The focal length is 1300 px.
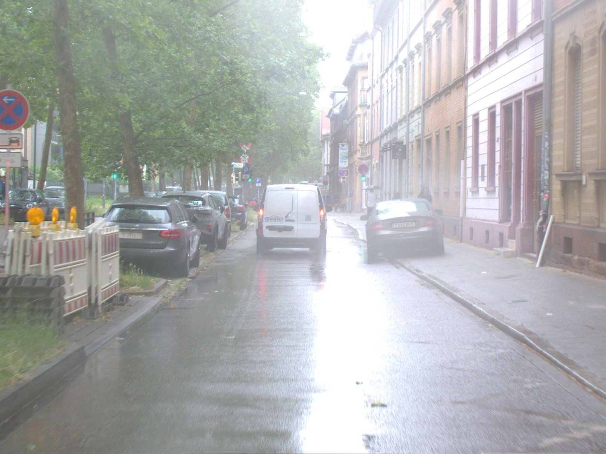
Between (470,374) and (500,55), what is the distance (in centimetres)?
2182

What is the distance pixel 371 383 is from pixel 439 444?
2.63 meters

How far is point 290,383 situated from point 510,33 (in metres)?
21.7

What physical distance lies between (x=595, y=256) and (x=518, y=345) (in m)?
8.81

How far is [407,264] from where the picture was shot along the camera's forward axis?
27639 millimetres

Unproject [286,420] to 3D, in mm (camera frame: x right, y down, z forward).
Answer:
(-112, 1313, 8861)

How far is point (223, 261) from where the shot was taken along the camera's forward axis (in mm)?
28575

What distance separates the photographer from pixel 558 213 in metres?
24.2

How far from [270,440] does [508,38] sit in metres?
24.1

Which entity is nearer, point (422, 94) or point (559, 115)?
point (559, 115)

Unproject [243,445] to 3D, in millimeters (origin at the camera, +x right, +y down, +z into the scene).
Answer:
(-372, 1350, 8069)

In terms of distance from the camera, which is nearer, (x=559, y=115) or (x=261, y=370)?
(x=261, y=370)

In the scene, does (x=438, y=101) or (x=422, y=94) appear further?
(x=422, y=94)

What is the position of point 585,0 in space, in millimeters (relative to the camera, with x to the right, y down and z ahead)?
(4835, -3843, 22225)

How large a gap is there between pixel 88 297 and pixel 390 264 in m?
12.6

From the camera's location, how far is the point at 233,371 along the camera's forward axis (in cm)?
1154

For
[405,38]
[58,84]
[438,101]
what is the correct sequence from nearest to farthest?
1. [58,84]
2. [438,101]
3. [405,38]

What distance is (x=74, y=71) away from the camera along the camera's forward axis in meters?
20.6

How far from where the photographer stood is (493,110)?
3350 centimetres

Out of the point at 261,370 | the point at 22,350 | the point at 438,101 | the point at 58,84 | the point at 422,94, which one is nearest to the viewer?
the point at 22,350

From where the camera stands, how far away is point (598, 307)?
52.1 feet

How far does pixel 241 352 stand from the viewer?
1294cm

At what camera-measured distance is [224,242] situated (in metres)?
32.7
